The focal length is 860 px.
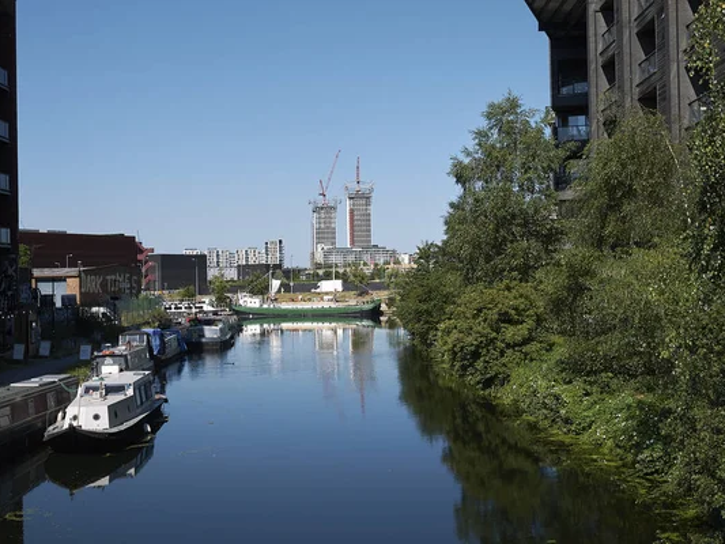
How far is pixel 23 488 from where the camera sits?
2936cm

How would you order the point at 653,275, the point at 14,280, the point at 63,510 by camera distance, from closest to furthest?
the point at 653,275 → the point at 63,510 → the point at 14,280

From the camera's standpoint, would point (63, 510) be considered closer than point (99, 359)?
Yes

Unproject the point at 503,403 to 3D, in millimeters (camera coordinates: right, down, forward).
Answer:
(7237, 6718, 43958)

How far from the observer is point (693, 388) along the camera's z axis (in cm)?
1716

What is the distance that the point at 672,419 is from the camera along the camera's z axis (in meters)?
18.5

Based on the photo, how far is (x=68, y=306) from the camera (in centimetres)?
7767

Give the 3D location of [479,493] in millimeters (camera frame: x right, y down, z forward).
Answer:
(3867, 7309, 28390)

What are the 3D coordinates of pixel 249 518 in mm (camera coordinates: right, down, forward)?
(-3412, 7461, 25842)

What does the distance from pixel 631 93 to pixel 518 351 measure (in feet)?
49.4

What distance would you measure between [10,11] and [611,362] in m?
51.7

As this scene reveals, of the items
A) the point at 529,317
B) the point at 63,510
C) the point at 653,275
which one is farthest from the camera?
the point at 529,317

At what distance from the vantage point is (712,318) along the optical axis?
16.1 meters

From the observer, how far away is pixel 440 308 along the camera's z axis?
71.3 metres

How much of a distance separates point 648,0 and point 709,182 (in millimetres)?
32162

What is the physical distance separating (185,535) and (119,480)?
7.89 meters

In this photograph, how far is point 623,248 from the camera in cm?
2986

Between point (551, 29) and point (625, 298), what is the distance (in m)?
48.7

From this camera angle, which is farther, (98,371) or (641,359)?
(98,371)

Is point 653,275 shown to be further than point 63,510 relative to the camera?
No

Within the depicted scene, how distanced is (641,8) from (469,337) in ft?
64.3

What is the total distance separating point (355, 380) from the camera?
6028 cm

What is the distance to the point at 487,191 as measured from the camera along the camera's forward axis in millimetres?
51118
